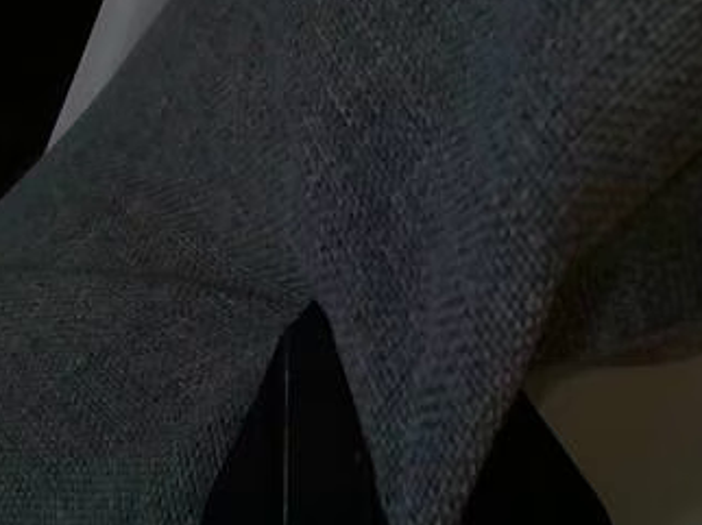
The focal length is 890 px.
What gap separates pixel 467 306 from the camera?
0.230 ft

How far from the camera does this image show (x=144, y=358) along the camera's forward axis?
116mm

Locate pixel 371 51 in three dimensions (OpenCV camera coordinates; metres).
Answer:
(0.002, -0.023, 0.094)

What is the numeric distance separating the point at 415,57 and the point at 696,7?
2.9cm

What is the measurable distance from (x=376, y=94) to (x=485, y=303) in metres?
0.03

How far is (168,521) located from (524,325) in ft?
0.18

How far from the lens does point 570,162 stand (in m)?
0.07

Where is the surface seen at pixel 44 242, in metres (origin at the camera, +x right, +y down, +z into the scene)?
(-0.048, -0.003, 0.136)

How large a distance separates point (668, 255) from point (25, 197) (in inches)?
4.16

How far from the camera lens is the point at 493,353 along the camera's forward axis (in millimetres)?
70

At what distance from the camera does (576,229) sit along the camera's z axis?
0.07 metres

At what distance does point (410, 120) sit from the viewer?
85 mm

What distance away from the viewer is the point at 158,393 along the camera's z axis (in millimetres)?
113

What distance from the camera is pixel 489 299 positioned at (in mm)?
69

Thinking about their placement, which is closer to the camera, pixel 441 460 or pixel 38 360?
pixel 441 460

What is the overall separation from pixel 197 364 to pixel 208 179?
0.02 m

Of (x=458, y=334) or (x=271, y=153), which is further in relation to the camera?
(x=271, y=153)

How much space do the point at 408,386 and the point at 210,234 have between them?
50mm

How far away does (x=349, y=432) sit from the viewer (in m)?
0.08

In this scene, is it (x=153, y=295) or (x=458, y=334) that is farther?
(x=153, y=295)

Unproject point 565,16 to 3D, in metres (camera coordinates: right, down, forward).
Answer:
(0.017, -0.020, 0.070)
